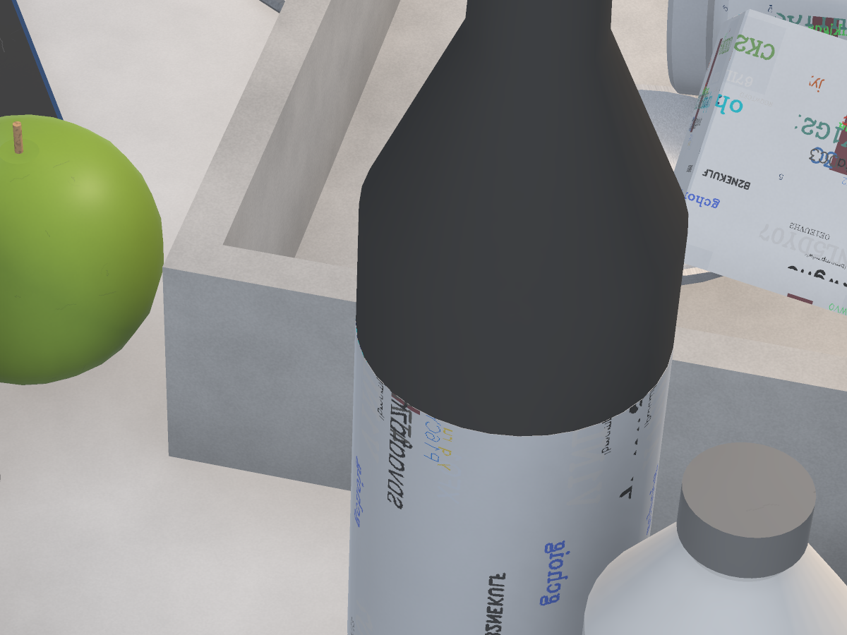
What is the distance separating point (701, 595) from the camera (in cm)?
65.0

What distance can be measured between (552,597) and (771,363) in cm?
12.6

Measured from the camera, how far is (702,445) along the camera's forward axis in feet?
2.67

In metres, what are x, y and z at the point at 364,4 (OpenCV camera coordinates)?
(-0.020, -0.105, 0.970)

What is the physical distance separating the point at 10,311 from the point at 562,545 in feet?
0.72

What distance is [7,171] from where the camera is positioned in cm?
84.3

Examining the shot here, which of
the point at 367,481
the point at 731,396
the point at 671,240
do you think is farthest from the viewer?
the point at 731,396

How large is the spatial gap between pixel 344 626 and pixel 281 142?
154 mm

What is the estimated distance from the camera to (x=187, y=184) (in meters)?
0.96

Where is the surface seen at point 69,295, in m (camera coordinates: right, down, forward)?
(-0.103, -0.006, 0.840)

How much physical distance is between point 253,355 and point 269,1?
238 millimetres

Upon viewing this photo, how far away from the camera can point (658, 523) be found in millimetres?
836

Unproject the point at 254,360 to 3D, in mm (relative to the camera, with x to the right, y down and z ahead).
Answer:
(-49, 12, 831)

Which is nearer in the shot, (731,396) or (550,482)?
(550,482)

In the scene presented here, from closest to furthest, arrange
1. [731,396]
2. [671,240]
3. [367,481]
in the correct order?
[671,240] → [367,481] → [731,396]

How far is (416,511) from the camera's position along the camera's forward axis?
68.9 centimetres

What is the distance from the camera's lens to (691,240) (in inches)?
32.66

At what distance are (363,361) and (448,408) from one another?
0.099 ft

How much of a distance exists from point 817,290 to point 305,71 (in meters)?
0.18

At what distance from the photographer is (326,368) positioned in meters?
0.83

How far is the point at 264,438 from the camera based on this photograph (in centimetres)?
85.1
